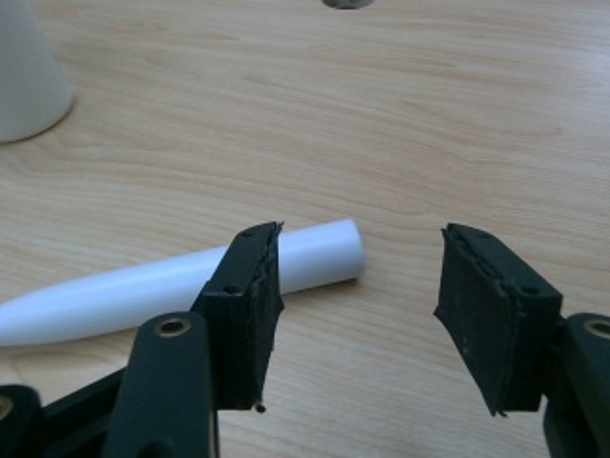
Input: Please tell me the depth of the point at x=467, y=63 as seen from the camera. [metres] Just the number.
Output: 0.298
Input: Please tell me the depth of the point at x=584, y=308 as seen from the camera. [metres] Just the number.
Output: 0.167
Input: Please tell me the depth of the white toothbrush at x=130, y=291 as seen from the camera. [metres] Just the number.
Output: 0.168
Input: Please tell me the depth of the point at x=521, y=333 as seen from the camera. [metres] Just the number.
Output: 0.068
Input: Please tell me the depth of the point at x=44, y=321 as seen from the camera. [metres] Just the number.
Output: 0.164
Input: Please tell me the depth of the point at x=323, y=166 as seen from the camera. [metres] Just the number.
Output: 0.236
